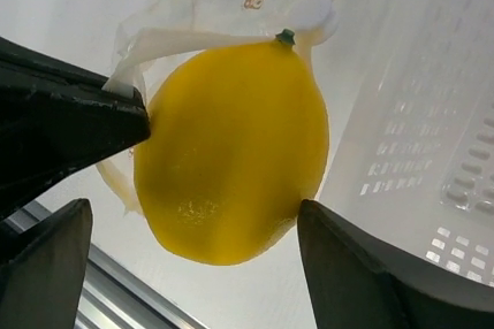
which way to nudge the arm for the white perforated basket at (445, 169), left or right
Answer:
right
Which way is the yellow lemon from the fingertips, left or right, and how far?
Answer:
1.2 centimeters to the right
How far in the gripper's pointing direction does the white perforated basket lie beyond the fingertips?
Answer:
8.2 centimeters
